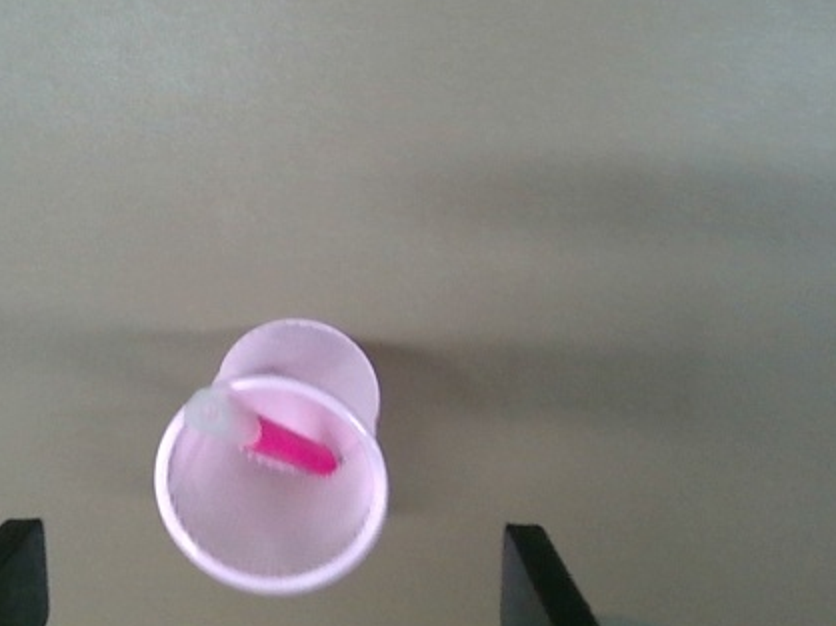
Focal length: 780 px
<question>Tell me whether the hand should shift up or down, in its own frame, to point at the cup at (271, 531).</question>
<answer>Move down.</answer>
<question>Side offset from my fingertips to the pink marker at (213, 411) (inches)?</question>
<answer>Estimate: 1.2 in left.</answer>
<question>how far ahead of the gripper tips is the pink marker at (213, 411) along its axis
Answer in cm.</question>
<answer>The pink marker at (213, 411): 12.4 cm.</answer>
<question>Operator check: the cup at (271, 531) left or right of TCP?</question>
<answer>I'm going with left.</answer>
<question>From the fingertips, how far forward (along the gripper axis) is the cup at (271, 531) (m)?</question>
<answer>About 0.173 m.</answer>
